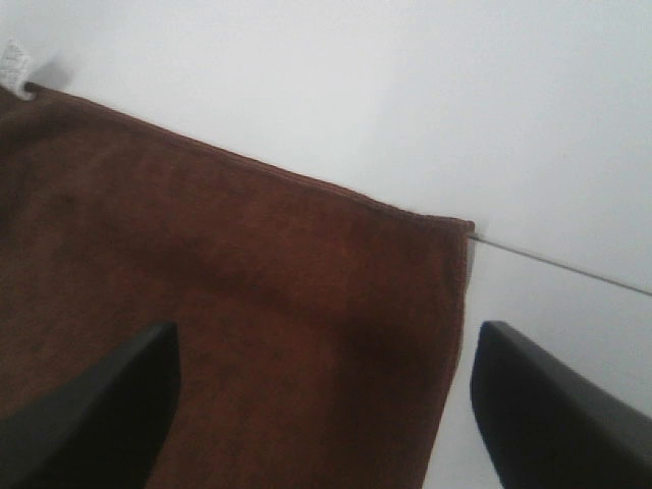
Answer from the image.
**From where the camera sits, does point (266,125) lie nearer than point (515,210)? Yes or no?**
No.

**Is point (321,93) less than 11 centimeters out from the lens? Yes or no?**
No.

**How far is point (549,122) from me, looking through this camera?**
I'd estimate 21.6 centimeters.

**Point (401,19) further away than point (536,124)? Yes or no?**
Yes.

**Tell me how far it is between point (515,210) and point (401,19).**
I get 11.4 centimeters.

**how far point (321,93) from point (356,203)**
approx 5.6 centimeters

